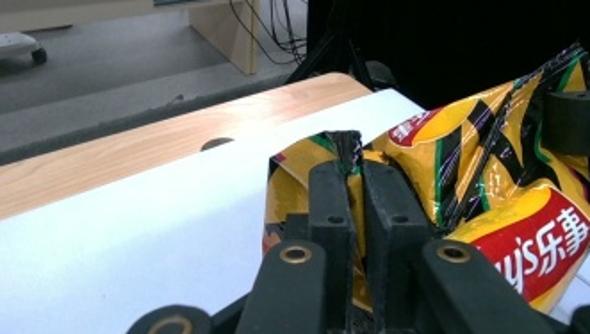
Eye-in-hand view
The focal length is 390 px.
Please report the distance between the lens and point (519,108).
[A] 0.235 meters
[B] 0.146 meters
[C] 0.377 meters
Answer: B
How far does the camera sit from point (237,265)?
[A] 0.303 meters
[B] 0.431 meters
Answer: A
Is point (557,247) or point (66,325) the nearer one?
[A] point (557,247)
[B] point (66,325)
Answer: A
